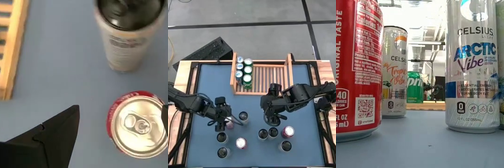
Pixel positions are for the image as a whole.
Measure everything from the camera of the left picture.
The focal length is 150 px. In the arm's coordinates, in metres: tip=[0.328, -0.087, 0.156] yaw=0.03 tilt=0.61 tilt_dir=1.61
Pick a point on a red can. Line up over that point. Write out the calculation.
Red can: pixel (138, 123)
Going straight down, the gripper lands at: (118, 114)
Gap right in the picture ≈ 0.016 m
Gap up in the picture ≈ -0.007 m
Picture right, in the arm's axes = (cos(yaw), sin(yaw)) = (cos(0.03), sin(0.03)) = (1.000, 0.030)
Picture up, in the arm's axes = (-sin(yaw), cos(yaw)) = (-0.030, 1.000)
Move = gap right × picture right + gap up × picture up = 0.016 × (1.000, 0.030) + (-0.007) × (-0.030, 1.000) = (0.016, -0.007) m
New position = tip + move = (0.328, -0.087) + (0.016, -0.007) = (0.344, -0.094) m
Length of the move = √(0.016² + (-0.007)²) = 0.017 m
Lined up already (within 0.02 m)? 0.017 < 0.02, so yes
